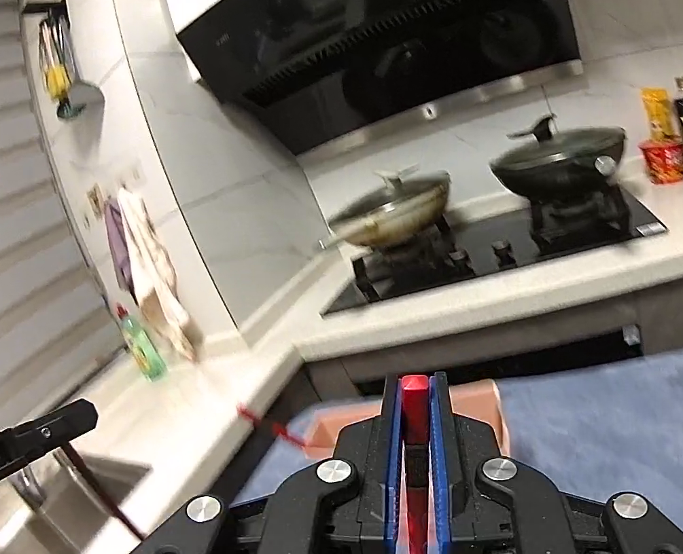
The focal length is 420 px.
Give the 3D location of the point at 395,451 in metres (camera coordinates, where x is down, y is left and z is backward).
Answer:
(0.039, -0.011, -0.087)

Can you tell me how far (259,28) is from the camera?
860 mm

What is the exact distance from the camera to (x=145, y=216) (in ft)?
3.037

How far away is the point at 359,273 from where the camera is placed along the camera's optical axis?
103.9 centimetres

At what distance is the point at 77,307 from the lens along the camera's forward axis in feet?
3.423

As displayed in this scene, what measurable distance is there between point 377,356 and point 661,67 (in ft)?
3.622

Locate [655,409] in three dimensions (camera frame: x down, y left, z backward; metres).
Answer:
(0.156, -0.356, -0.369)

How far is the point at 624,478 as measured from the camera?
1.044 ft

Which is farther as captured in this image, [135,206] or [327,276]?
[327,276]

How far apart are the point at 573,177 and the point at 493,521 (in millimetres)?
821

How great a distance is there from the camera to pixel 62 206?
1.048 metres

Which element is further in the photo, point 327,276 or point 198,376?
point 327,276

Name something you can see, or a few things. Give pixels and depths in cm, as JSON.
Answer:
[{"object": "hob", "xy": [503, 250], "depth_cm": 79.2}]

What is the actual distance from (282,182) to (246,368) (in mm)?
612

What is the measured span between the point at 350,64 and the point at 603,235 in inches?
29.72

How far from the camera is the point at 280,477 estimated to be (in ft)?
1.886

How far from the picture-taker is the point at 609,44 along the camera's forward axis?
2.825 feet

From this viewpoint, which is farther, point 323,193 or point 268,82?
point 323,193
